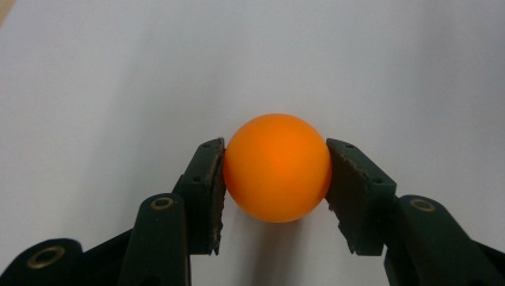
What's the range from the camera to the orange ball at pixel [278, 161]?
7.5 cm
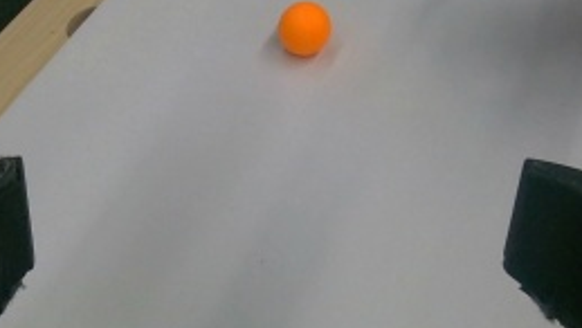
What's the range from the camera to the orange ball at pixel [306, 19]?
36.0 cm
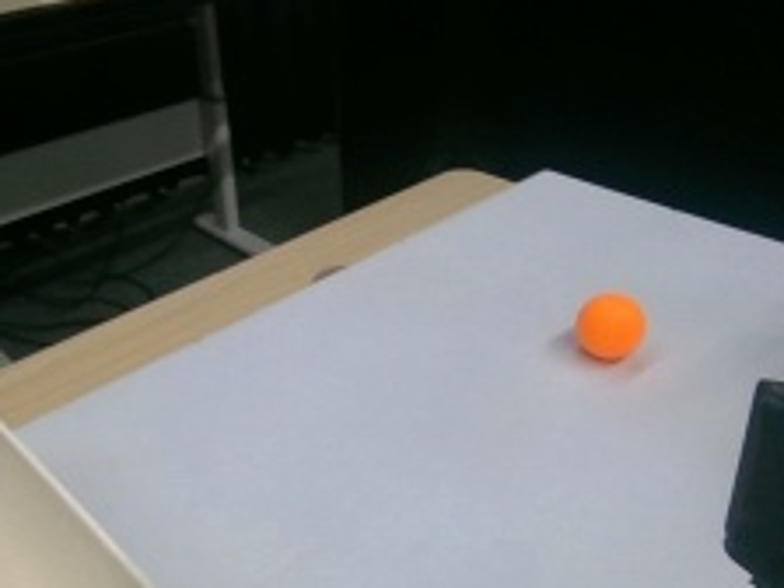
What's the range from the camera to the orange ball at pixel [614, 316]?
45.8 cm
